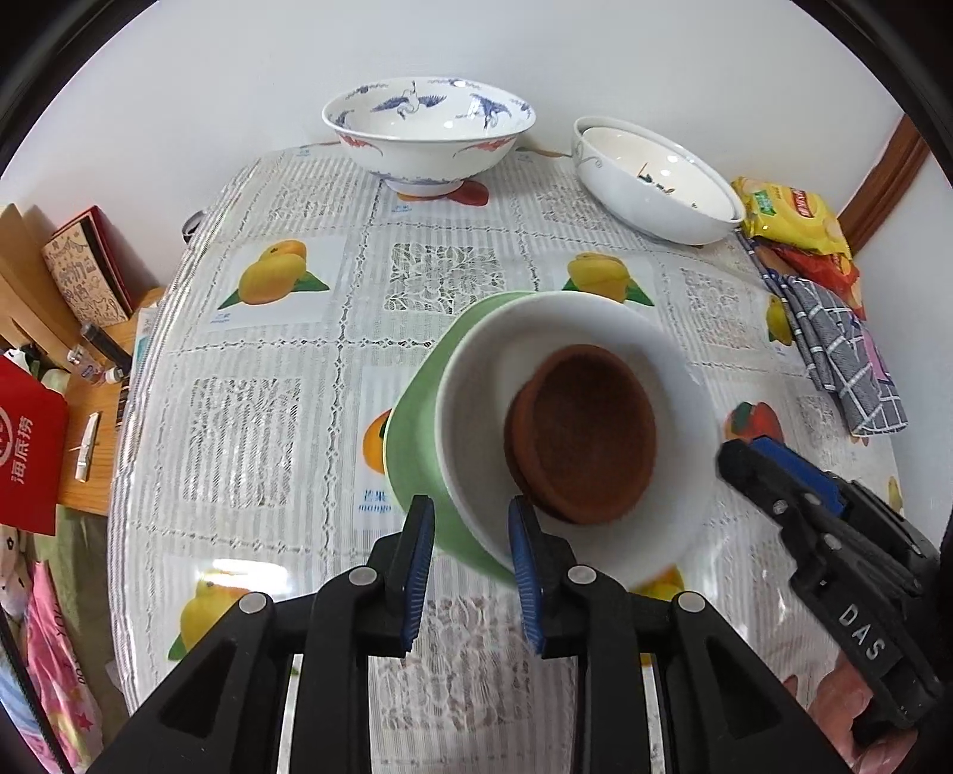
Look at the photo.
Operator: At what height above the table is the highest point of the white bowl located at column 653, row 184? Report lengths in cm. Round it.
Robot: 7
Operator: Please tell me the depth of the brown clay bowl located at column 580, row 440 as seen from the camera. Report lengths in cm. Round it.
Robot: 14
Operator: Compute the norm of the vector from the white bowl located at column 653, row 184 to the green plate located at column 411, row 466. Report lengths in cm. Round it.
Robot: 42
